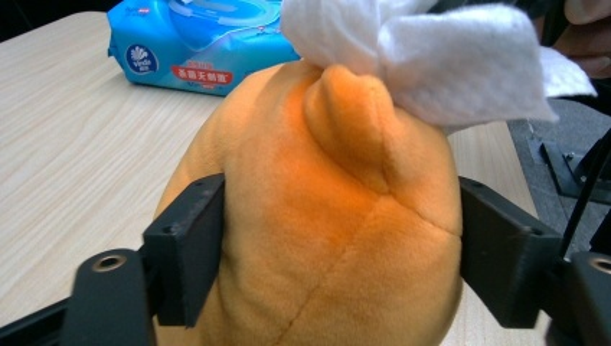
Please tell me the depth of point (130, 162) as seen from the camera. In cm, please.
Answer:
24 cm from the camera.
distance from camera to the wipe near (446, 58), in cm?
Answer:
That's 6 cm.
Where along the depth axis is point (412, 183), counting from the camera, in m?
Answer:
It's roughly 0.07 m from the lens.
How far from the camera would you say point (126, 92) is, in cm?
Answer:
Depth: 31 cm.
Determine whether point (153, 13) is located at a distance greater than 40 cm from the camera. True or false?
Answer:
false
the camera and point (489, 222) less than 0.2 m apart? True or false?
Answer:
true
